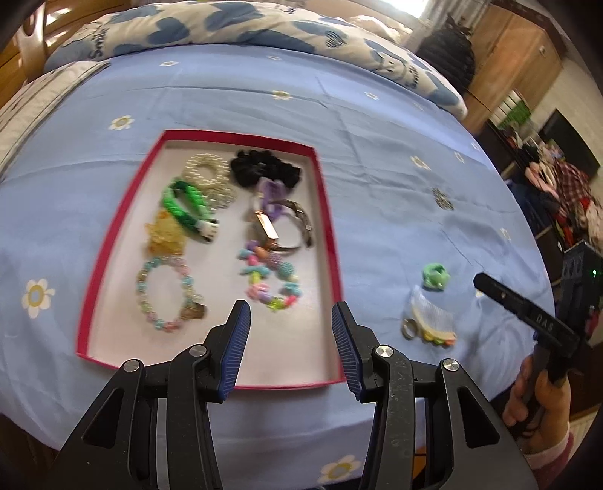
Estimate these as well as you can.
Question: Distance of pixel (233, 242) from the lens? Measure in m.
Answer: 0.225 m

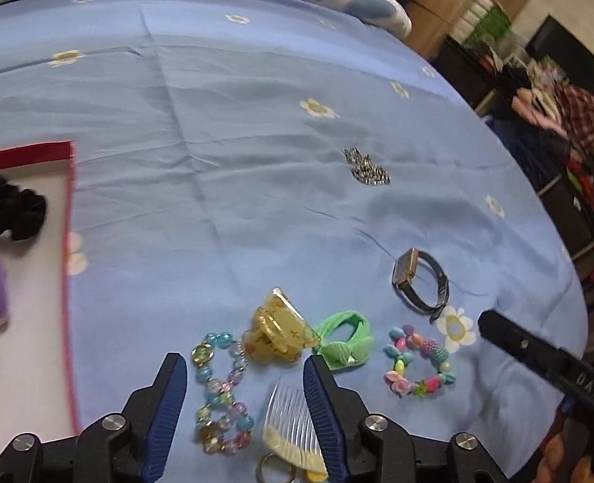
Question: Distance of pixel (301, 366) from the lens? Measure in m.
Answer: 0.188 m

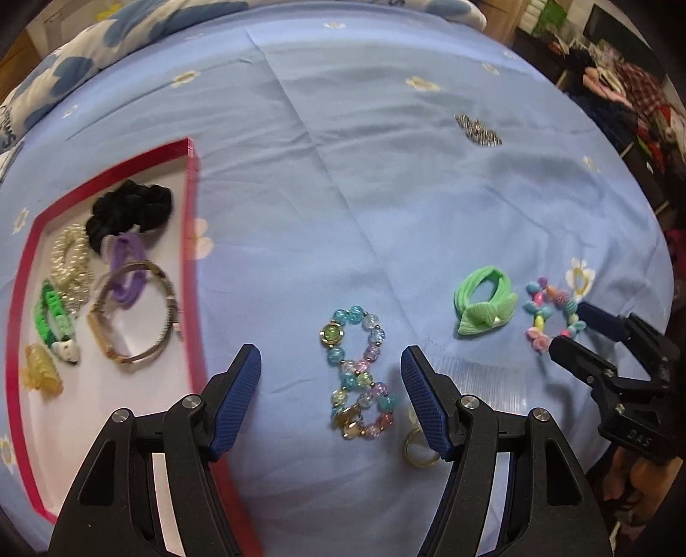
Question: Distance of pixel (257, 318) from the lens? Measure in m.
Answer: 0.141 m

